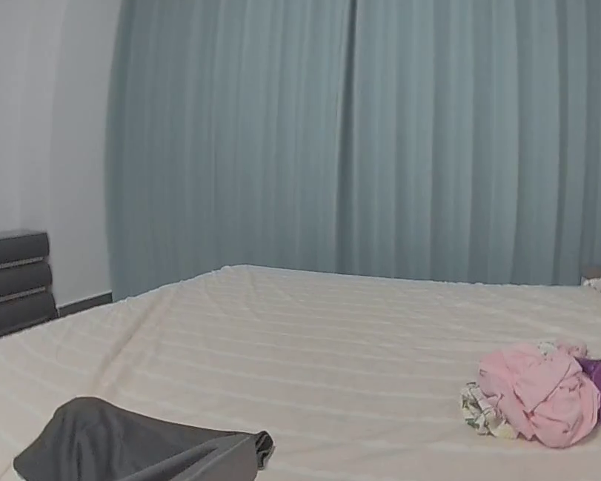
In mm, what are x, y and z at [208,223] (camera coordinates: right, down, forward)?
(-554, -100, 2371)

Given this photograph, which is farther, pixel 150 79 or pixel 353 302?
pixel 150 79

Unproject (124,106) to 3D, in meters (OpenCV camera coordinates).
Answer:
(-1.238, -0.891, 2.580)

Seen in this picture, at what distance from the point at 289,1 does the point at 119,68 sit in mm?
1318

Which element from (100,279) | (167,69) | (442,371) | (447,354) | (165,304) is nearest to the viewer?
(442,371)

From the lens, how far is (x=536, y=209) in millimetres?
1600

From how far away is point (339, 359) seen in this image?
0.820 meters

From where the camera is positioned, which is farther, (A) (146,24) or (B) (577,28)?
(A) (146,24)

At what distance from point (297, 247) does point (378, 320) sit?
3.587 ft

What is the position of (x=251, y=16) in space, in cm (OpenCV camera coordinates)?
(-34.4, -128.7, 212.5)

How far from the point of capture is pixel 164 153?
96.94 inches

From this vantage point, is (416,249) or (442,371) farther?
(416,249)

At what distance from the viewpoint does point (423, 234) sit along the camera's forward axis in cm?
184.3

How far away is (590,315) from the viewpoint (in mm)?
944

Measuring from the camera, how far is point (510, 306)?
1.121m

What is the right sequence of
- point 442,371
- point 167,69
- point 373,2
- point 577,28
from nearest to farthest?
point 442,371 → point 577,28 → point 373,2 → point 167,69

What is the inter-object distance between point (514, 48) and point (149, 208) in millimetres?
2345

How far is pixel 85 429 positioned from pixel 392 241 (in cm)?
162.0

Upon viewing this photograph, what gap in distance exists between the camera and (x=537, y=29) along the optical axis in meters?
1.496

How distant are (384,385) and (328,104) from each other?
1628 mm

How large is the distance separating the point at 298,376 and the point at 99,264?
2.371 metres

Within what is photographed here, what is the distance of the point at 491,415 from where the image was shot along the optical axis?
19.26 inches

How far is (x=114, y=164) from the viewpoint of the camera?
8.683 feet
